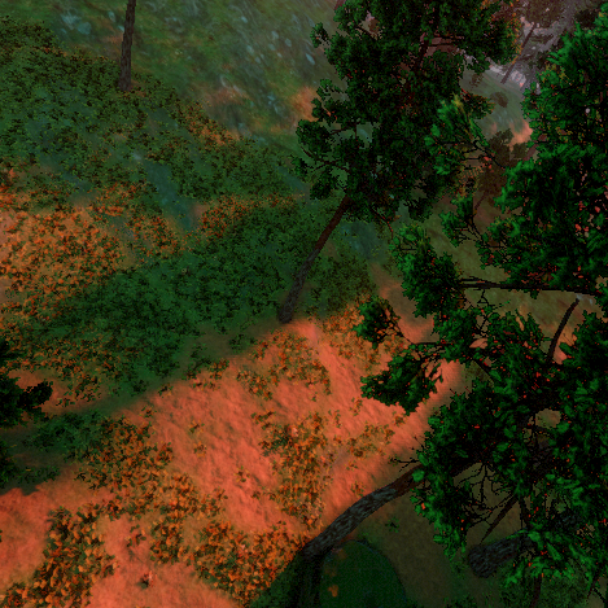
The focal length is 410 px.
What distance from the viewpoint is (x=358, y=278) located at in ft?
109

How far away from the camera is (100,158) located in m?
28.8

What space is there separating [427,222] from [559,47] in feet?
95.7

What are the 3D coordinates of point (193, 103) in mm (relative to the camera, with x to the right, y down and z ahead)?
(-8895, -16695, 35180)

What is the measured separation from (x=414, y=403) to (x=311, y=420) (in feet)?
49.3

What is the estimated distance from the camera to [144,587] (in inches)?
680

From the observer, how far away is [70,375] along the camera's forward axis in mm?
21900

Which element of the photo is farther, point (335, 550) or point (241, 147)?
point (241, 147)

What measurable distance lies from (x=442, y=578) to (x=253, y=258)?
22.3 meters

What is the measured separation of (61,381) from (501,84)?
82.8m

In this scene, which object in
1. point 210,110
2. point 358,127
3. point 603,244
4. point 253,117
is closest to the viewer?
point 603,244

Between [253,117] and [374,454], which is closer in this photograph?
[374,454]

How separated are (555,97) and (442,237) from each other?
121 feet

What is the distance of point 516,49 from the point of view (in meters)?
14.7

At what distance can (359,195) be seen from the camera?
16582 mm

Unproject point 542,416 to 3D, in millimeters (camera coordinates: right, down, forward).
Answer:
(18620, 8743, 30597)

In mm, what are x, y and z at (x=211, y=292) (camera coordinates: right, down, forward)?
(-5747, -789, 27527)

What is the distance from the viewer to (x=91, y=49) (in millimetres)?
32328

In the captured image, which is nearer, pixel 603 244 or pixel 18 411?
pixel 603 244

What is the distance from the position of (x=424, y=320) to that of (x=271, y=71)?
1146 inches

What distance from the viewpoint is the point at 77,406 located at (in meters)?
21.1

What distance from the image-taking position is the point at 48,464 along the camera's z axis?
19.0 m

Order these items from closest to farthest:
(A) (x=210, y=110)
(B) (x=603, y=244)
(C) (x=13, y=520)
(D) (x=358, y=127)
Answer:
(B) (x=603, y=244)
(C) (x=13, y=520)
(A) (x=210, y=110)
(D) (x=358, y=127)
